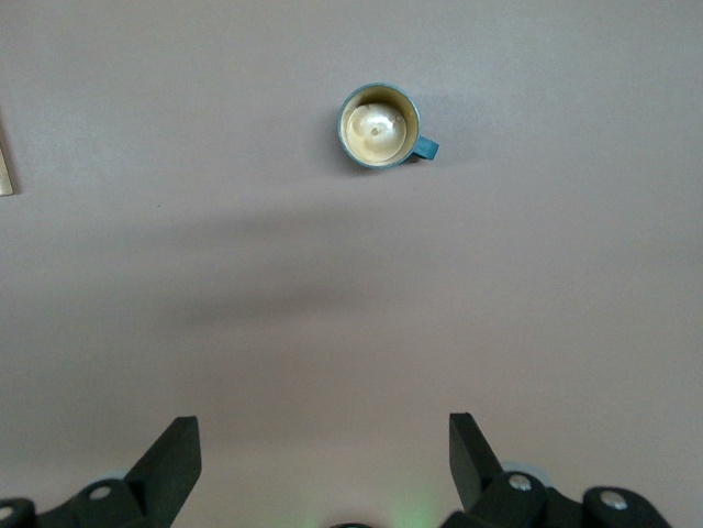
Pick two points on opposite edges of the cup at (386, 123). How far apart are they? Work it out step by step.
True size: about 9.2 cm
Edge pixels: (339, 133), (420, 117)
Size in the image = sqrt((420 - 339)^2 + (133 - 117)^2) = 83 px
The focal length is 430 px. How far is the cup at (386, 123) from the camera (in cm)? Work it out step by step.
Depth = focal length * true size / size in the image = 430 * 9.2 / 83 = 47.7 cm
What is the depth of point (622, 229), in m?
0.530
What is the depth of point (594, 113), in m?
0.496
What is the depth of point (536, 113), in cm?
49.9
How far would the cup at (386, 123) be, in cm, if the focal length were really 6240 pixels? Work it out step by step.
Depth = focal length * true size / size in the image = 6240 * 9.2 / 83 = 691.7 cm
